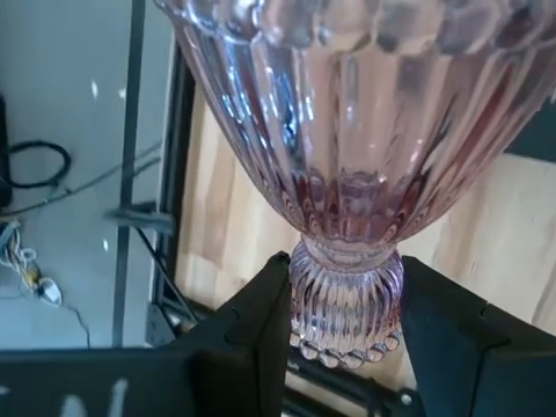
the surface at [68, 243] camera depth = 2008 millimeters
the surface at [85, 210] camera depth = 1904 millimeters
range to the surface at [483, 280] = 313 millimeters
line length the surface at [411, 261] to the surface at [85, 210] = 2048 millimeters
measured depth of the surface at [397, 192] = 66 millimeters
